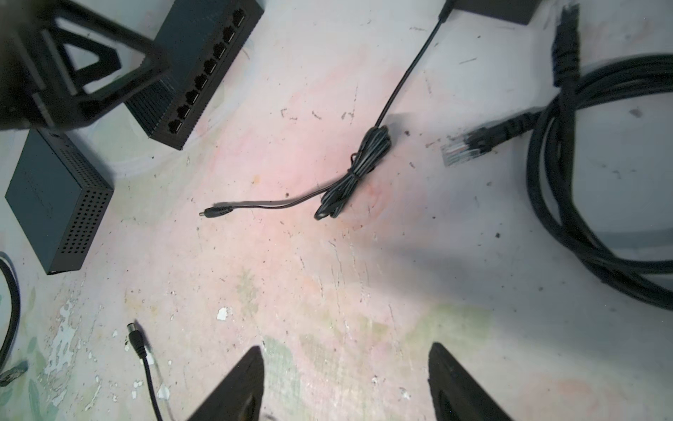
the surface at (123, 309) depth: 0.246 metres
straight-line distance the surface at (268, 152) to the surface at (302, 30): 0.096 metres
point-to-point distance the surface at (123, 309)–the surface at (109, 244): 0.071 metres
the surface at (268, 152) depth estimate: 0.197 metres
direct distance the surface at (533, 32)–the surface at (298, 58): 0.155 metres
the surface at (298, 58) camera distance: 0.196 metres
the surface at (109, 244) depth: 0.268 metres
